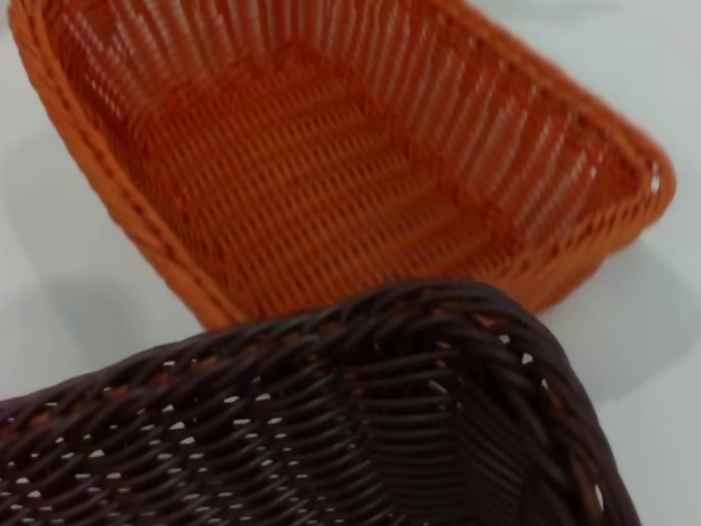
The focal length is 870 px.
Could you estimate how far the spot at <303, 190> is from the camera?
0.451 metres.

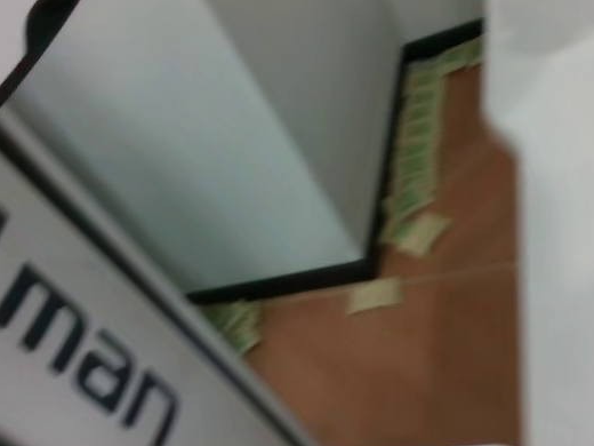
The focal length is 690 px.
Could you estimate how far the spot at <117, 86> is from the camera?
1.103 metres.

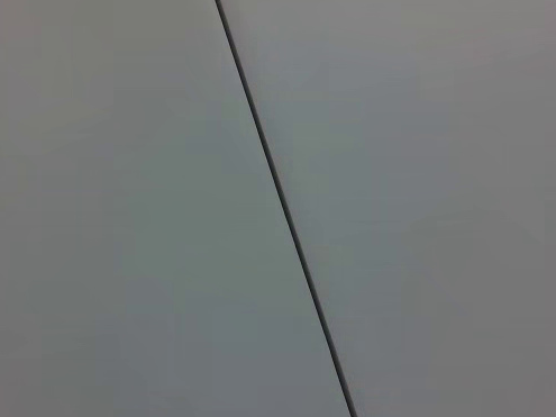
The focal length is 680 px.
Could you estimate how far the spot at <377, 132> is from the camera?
0.436 metres.

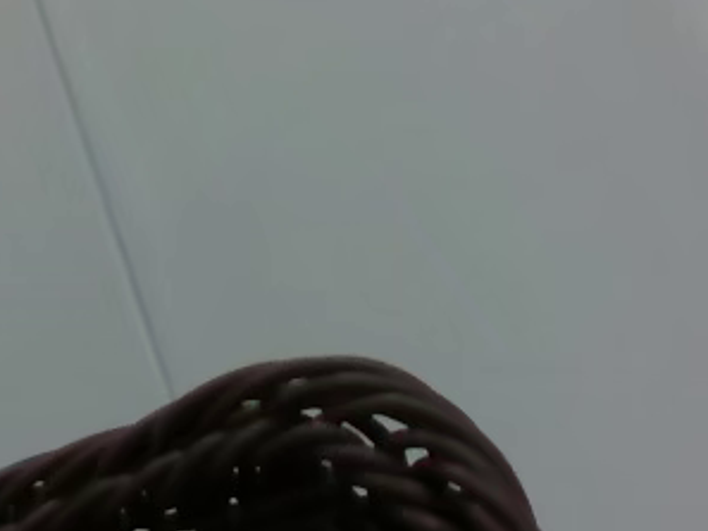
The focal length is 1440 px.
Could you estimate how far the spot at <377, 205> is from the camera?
0.633 metres.

